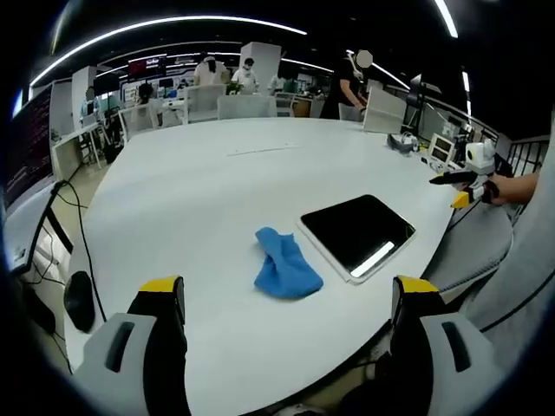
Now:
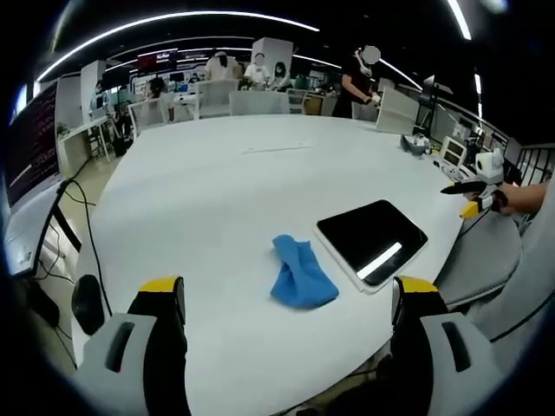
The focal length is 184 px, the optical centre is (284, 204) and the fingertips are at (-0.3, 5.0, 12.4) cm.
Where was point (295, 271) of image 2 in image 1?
[278, 262]
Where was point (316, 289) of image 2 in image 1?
[300, 280]
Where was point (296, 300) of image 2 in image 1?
[279, 290]
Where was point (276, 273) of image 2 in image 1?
[259, 265]
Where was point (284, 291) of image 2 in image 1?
[268, 282]
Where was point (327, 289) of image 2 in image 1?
[311, 280]
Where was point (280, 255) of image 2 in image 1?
[264, 248]
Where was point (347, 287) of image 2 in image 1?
[332, 277]
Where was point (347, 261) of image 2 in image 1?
[332, 253]
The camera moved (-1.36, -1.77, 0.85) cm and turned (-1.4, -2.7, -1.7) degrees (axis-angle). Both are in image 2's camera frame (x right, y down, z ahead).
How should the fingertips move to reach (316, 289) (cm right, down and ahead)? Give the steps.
Same point in image 1: (300, 280)
Lens distortion: too large to triangulate
Depth ~ 23.2 cm
Right of the camera ~ 4.4 cm
Down from the camera ~ 11.7 cm
From the fingertips = (right, down, depth) - fingertips = (4.4, 11.7, 23.2) - (-0.3, 5.0, 12.4) = (4.7, 6.7, 10.8) cm
If I closed now, would that point be between the fingertips? no
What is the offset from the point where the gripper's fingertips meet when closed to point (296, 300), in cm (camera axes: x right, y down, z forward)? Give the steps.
Same point in image 1: (279, 290)
Lens distortion: too large to triangulate
Depth ~ 22.4 cm
Right of the camera ~ 1.5 cm
Down from the camera ~ 12.8 cm
From the fingertips = (right, down, depth) - fingertips = (1.5, 12.8, 22.4) - (-0.3, 5.0, 12.4) = (1.8, 7.8, 10.0) cm
If I closed now, would that point be between the fingertips? no
